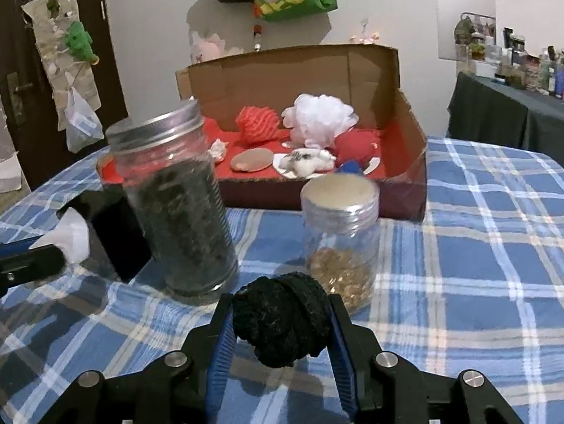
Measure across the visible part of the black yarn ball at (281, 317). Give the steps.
Actual size ~ 3.5 cm
Edge pixels: (276, 277), (288, 366)
Size in the image = sqrt((288 - 276)**2 + (366 - 277)**2) = 90 px
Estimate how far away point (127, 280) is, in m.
0.22
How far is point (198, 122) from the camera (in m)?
0.15
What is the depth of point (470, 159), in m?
0.34
